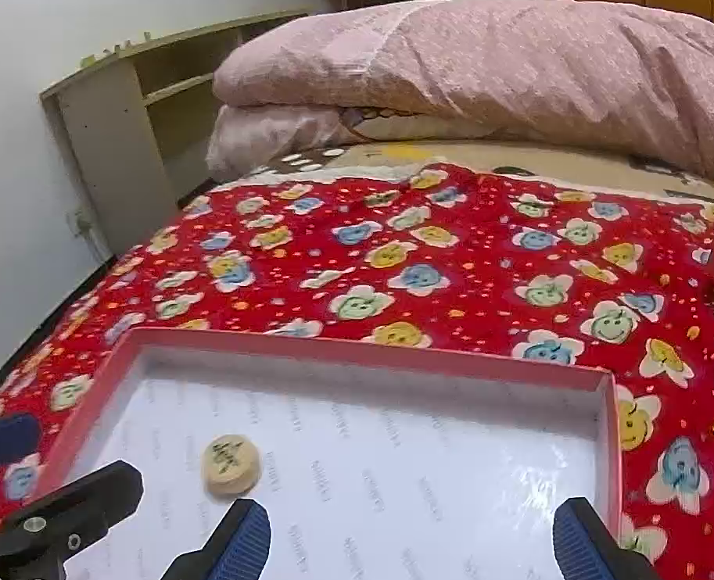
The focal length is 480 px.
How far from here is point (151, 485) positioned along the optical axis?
0.761ft

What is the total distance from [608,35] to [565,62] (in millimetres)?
89

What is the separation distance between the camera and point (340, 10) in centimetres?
283.8

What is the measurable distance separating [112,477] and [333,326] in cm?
18.5

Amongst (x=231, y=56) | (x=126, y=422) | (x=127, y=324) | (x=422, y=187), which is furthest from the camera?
(x=231, y=56)

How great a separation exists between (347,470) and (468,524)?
0.209ft

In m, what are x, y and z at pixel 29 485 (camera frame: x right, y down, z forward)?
(-0.226, 0.116, 0.249)

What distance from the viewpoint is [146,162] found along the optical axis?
127.1cm

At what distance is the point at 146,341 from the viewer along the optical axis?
0.950 feet

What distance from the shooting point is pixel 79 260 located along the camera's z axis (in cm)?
141.1

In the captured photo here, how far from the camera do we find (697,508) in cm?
15.7

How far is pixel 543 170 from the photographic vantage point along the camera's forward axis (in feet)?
1.78

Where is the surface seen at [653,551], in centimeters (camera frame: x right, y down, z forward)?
(12.4, 10.6, 15.2)

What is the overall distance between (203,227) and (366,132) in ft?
1.00

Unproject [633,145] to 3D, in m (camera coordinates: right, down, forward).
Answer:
(0.353, -0.208, 0.544)

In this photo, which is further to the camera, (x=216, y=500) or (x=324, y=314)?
(x=324, y=314)

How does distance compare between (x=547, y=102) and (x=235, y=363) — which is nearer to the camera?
(x=235, y=363)

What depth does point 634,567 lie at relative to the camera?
0.07 meters

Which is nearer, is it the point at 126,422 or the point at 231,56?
the point at 126,422

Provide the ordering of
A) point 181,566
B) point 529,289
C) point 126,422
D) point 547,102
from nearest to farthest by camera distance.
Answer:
point 181,566 → point 126,422 → point 529,289 → point 547,102

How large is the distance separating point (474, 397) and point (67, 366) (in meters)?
0.31

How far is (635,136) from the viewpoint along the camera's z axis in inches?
21.00

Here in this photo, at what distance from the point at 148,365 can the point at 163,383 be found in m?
0.02
